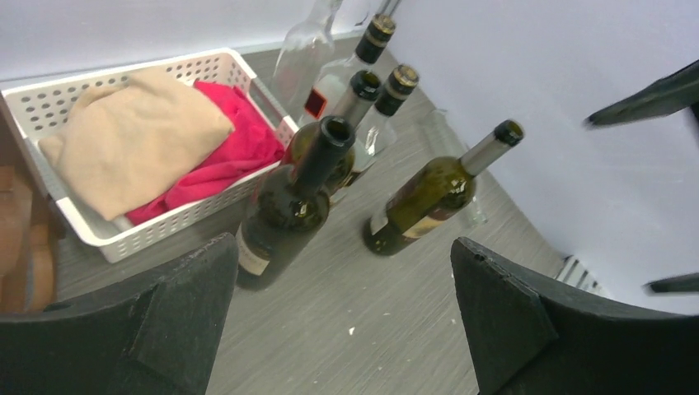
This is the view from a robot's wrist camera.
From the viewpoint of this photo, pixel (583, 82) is 647 mm away.
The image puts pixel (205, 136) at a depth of 413 mm.
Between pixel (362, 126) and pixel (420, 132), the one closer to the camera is pixel (362, 126).
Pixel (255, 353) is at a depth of 432 mm.
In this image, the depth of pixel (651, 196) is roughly 640 mm.
